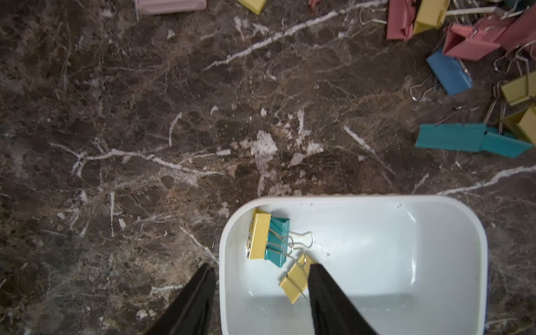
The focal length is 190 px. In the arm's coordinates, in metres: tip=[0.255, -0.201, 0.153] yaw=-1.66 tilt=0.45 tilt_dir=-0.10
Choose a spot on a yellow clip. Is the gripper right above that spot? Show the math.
Yellow clip: pixel (296, 279)
Spot straight below the gripper: (261, 212)
Offset right in the picture ≈ 0.041 m
Offset up in the picture ≈ -0.080 m
Picture right, in the arm's axes = (cos(yaw), sin(yaw)) = (cos(-1.66), sin(-1.66)) = (-0.089, -0.996)
Picture up, in the arm's axes = (-sin(yaw), cos(yaw)) = (0.996, -0.089)
Move = offset right × picture right + offset up × picture up = 0.041 × (-0.089, -0.996) + (-0.080) × (0.996, -0.089) = (-0.083, -0.034) m
Target = tip + move = (0.255, -0.201) + (-0.083, -0.034) = (0.172, -0.235) m
Distance to move = √((-0.083)² + (-0.034)²) = 0.090 m
Lined up (within 0.02 m)? 0.090 ≥ 0.02, so no
